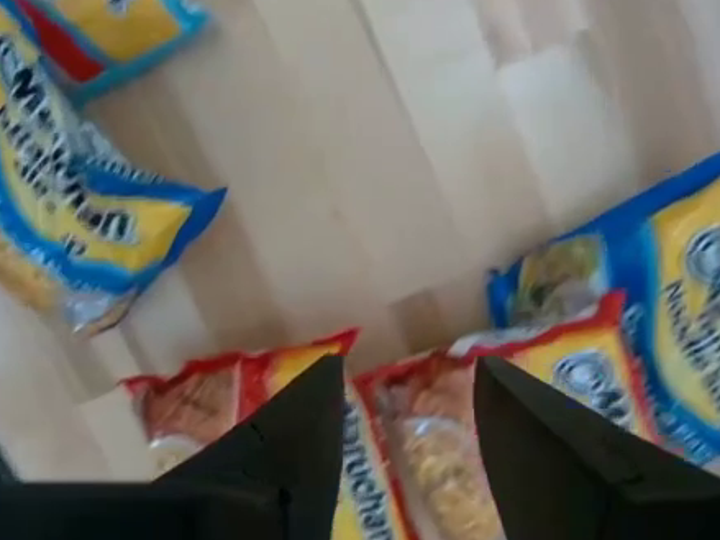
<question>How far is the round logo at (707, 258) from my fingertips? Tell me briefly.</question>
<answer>approx 15.9 centimeters</answer>
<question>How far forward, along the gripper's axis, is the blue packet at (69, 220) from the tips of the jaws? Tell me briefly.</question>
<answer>10.3 centimeters in the pointing direction.</answer>
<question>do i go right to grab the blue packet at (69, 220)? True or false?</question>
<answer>False</answer>
